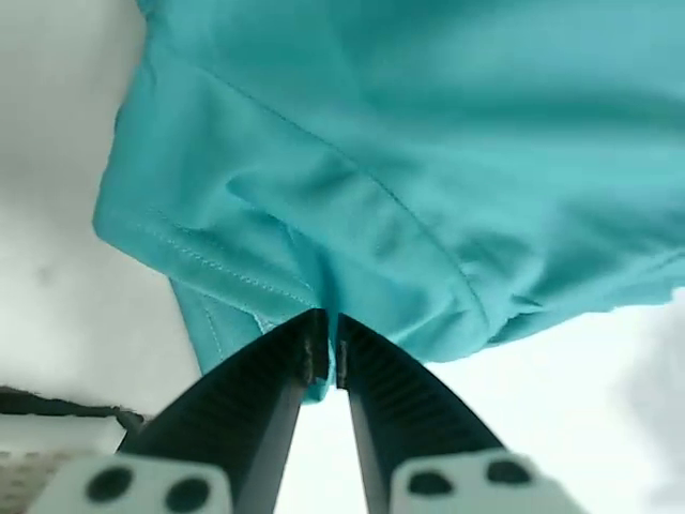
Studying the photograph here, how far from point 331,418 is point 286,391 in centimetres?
10.1

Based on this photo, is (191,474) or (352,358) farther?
(352,358)

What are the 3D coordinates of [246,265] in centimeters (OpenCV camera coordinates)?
(-3.3, 0.2, 14.9)

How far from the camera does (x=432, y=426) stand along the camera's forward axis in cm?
8.9

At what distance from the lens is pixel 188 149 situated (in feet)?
0.46

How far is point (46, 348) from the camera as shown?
0.18 m

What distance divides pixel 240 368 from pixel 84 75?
10.8 centimetres

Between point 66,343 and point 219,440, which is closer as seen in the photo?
point 219,440

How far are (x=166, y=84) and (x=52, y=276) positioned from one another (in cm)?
8.6

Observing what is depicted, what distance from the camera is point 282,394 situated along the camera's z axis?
0.10 meters

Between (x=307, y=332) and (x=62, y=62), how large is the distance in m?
0.11

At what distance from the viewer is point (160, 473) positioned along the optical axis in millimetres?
73

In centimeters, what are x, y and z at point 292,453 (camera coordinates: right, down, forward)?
(-2.5, 8.2, 20.4)

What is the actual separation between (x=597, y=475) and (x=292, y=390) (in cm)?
17.1

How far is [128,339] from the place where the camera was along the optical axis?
0.18m

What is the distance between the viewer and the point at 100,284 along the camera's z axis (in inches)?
6.87

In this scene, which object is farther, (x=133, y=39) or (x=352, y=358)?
(x=133, y=39)

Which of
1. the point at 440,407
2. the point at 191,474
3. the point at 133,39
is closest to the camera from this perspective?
the point at 191,474

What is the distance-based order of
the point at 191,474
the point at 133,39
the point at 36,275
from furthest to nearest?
the point at 36,275 > the point at 133,39 > the point at 191,474

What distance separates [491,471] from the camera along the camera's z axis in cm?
7.5

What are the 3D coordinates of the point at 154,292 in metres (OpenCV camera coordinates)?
(-0.072, 0.013, 0.176)

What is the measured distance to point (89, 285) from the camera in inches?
6.87
